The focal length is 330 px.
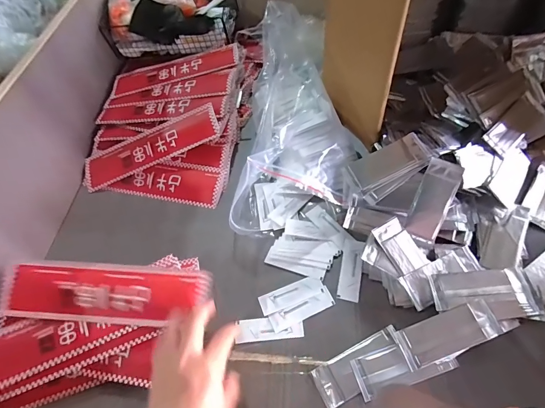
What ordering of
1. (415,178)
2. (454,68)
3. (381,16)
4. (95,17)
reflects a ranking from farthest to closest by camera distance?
(95,17)
(454,68)
(415,178)
(381,16)

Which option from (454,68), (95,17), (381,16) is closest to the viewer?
(381,16)

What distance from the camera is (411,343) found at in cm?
41.8

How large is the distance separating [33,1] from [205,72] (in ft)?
1.788

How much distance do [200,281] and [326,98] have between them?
0.355 metres

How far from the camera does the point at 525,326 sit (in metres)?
0.418

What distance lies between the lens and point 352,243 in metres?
0.506

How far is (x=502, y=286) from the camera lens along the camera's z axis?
430mm

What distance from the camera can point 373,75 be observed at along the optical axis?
46.6 centimetres

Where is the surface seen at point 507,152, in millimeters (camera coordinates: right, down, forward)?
(365, -80, 517)

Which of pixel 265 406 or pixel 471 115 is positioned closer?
pixel 265 406

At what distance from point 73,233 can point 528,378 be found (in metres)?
0.712

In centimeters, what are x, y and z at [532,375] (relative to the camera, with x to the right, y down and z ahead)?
(31.4, 20.7, 40.0)

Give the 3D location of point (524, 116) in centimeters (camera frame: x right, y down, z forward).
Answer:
(41.2, -14.3, 54.3)

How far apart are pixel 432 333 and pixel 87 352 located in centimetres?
44.1

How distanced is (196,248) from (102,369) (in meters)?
0.204

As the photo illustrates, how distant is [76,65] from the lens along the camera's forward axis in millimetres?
639

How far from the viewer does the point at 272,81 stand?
56.8 cm

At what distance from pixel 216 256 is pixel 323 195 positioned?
0.642 feet

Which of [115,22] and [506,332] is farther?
[115,22]

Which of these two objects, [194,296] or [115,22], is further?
[115,22]

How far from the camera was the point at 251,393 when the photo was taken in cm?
41.7

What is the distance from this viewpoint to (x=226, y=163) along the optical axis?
1.985 feet
